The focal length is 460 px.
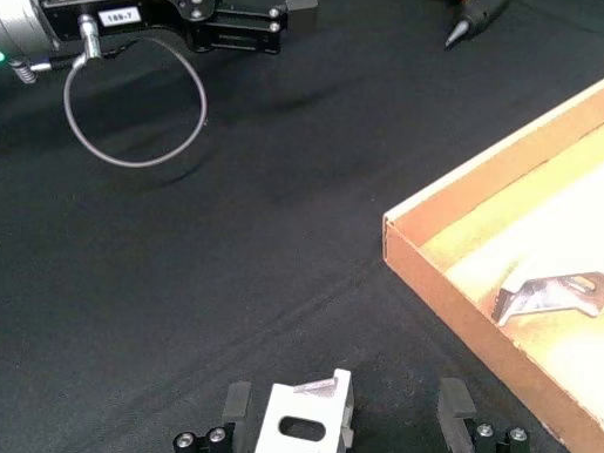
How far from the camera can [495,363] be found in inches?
8.25

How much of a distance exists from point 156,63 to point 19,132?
5.01 inches

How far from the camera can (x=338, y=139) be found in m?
0.333

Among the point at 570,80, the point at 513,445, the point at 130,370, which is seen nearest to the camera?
the point at 513,445

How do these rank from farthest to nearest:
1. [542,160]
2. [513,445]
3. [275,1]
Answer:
1. [275,1]
2. [542,160]
3. [513,445]

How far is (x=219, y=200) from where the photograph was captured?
0.308 meters

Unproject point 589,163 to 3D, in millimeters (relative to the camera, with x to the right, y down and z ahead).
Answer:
(183, -40, 290)

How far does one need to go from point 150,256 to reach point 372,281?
0.136 metres

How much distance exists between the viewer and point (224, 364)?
0.236 metres

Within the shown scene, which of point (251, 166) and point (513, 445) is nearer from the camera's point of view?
point (513, 445)

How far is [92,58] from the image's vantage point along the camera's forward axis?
0.809 ft

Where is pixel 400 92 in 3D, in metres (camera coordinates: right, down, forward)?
(0.077, -0.104, 0.360)

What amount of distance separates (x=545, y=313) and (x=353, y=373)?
103 mm

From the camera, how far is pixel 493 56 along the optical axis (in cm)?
37.4

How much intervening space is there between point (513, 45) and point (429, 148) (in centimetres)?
14.5

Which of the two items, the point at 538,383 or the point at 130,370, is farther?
the point at 130,370

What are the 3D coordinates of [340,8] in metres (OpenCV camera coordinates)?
(0.037, -0.209, 0.448)

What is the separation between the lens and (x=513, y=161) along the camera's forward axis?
0.269 metres

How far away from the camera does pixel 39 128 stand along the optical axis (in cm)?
38.1

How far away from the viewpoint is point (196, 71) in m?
0.407

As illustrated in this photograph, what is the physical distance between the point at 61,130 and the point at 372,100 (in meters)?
0.249

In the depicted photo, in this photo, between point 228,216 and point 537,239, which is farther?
point 228,216

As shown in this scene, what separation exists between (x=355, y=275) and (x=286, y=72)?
0.209m
